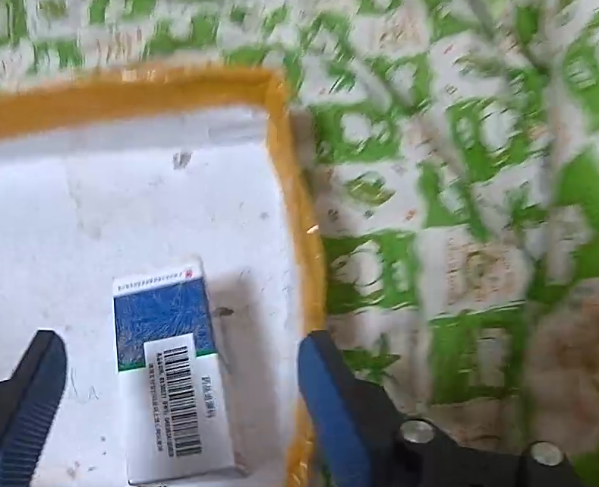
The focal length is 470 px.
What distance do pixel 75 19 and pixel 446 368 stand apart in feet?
0.964

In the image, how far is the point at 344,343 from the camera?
0.185m

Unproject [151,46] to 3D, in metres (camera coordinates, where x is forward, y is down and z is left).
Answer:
(0.248, -0.117, 0.083)

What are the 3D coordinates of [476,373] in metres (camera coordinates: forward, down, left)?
(0.173, 0.051, -0.073)

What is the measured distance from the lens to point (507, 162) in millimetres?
189

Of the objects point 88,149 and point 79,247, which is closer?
point 79,247

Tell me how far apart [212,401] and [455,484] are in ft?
0.290

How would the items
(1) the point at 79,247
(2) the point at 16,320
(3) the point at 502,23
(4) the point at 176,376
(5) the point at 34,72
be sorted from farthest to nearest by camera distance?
(5) the point at 34,72, (3) the point at 502,23, (1) the point at 79,247, (2) the point at 16,320, (4) the point at 176,376

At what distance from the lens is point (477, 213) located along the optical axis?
0.677 feet

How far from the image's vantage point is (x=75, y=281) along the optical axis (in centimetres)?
19.9

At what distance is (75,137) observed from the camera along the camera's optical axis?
0.227m

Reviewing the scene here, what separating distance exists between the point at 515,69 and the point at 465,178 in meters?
0.073

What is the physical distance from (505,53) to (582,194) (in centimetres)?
13.9

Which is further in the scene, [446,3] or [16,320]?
[446,3]

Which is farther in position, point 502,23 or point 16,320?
point 502,23

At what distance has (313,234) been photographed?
16.4 cm

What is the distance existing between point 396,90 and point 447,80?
29 millimetres

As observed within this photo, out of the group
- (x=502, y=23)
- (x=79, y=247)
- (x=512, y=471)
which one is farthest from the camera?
(x=502, y=23)

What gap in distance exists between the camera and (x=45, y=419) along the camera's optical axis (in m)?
0.084

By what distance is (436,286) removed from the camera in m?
0.193

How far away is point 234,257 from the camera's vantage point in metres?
0.205

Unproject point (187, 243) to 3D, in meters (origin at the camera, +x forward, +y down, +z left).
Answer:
(0.209, 0.000, 0.051)

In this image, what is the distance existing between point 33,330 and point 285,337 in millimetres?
115
